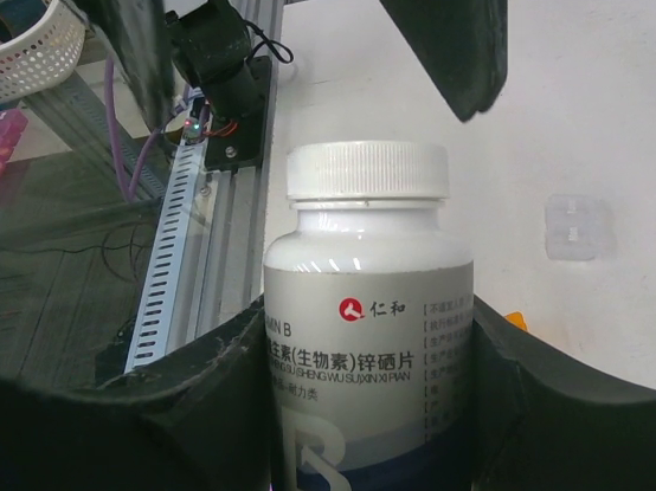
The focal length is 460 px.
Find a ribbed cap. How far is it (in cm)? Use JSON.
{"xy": [346, 169], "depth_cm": 9.4}
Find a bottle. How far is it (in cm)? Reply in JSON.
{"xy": [367, 285], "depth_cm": 8.9}
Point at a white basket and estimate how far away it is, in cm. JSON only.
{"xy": [36, 60], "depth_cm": 66.0}
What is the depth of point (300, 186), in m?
0.100
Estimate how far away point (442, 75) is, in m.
0.131
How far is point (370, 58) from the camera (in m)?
0.604
